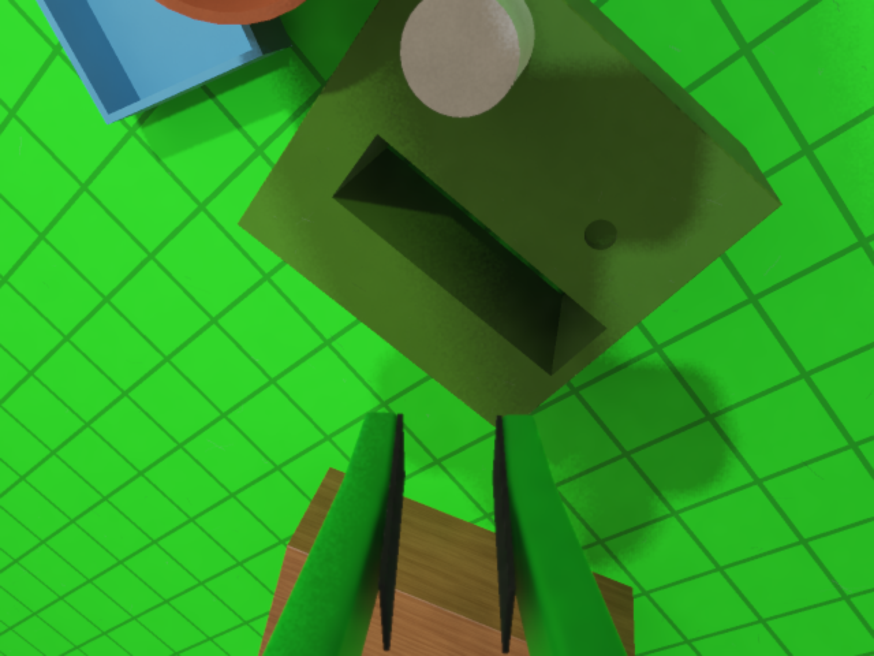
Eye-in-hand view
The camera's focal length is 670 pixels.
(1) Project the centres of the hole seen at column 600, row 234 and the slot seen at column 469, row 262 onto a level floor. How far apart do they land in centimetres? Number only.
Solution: 4.2
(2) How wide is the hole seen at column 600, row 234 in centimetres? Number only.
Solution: 1.0
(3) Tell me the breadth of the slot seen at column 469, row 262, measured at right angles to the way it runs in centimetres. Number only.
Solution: 2.7
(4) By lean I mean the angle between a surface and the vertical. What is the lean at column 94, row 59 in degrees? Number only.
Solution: 0
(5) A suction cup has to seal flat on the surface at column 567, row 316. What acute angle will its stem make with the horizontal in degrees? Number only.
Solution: 0
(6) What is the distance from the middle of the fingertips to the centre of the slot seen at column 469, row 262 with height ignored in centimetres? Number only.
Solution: 1.4
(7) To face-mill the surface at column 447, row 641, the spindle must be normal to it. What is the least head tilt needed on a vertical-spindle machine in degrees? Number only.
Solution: 0
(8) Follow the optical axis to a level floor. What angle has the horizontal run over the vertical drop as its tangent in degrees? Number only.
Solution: 32
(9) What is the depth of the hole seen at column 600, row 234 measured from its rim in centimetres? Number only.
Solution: 0.4
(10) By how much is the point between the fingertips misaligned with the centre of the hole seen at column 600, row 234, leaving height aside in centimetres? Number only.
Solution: 2.9
